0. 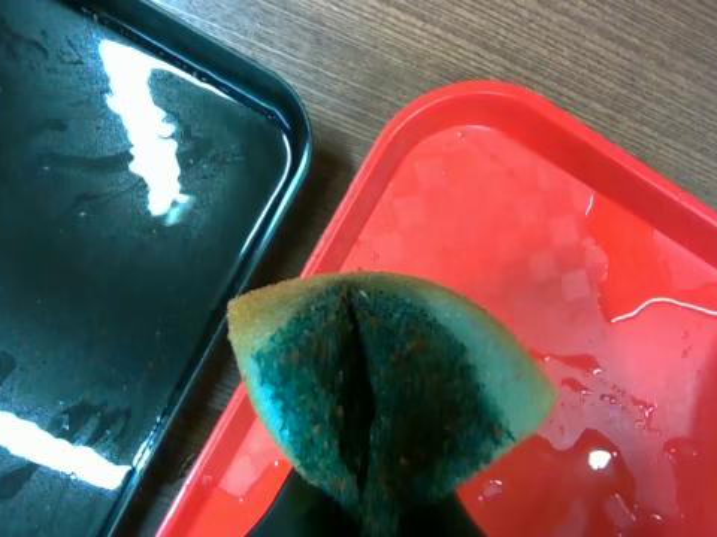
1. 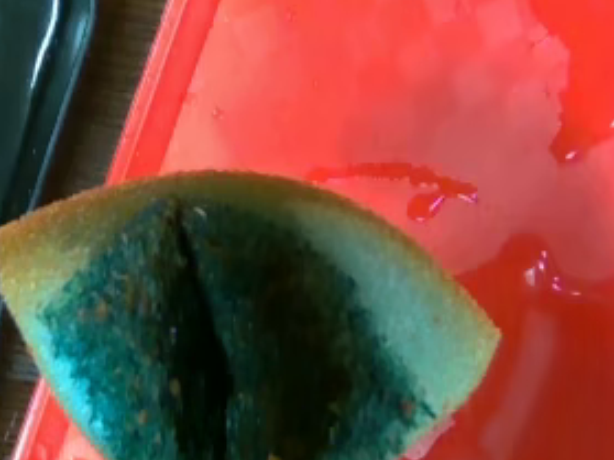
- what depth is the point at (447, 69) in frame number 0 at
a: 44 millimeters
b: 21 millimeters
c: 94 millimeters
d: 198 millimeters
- d
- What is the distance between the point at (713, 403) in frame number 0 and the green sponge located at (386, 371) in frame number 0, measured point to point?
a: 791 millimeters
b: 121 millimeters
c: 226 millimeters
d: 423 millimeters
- c
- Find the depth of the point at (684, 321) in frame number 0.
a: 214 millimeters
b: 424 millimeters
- a
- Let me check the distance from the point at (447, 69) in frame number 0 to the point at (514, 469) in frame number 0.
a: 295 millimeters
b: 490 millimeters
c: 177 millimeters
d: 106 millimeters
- c
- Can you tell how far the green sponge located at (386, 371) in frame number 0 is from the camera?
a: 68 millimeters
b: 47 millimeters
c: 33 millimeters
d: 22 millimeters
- a
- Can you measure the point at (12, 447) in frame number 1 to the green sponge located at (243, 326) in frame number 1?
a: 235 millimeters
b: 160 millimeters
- b
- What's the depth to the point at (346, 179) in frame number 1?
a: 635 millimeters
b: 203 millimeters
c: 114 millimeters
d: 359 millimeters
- b
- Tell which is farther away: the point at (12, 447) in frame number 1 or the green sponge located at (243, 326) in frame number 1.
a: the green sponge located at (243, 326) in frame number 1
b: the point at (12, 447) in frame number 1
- b
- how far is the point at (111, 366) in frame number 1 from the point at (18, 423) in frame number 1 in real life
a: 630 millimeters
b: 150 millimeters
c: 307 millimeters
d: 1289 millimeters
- b
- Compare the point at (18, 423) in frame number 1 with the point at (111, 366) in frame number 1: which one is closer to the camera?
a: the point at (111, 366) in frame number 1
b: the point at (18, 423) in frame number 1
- a
